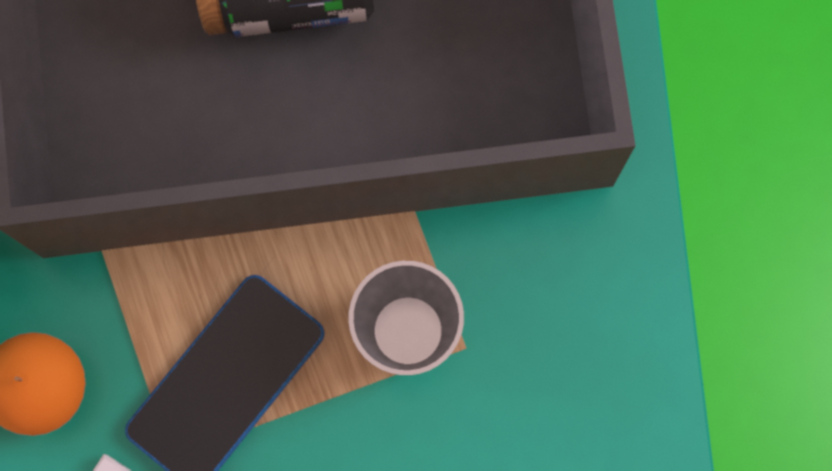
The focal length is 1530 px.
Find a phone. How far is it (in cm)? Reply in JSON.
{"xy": [226, 379], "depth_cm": 104.0}
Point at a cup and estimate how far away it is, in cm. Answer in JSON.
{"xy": [406, 317], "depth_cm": 105.0}
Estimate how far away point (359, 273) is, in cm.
106.0
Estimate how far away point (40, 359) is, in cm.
99.5
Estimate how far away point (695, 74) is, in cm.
201.0
